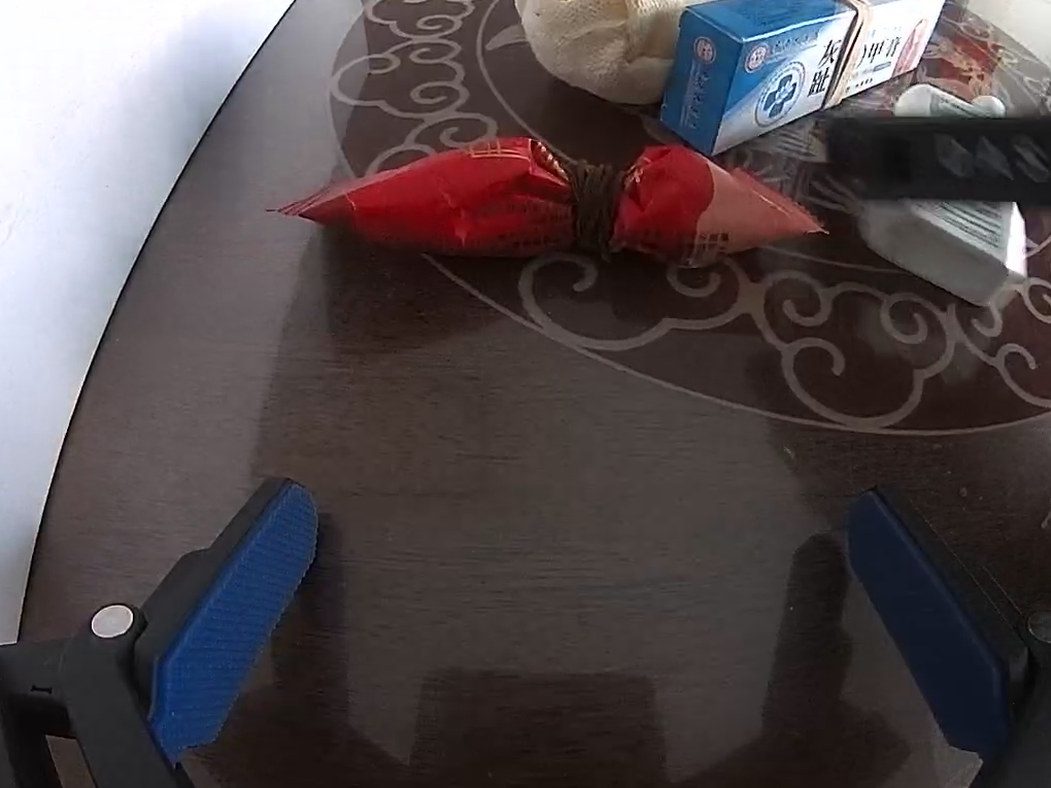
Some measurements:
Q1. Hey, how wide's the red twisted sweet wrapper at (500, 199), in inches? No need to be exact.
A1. 1 in

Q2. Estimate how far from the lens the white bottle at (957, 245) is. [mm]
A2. 147 mm

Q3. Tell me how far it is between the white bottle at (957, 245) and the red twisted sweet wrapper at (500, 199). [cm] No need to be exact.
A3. 12 cm

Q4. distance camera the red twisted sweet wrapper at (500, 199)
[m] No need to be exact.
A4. 0.14 m

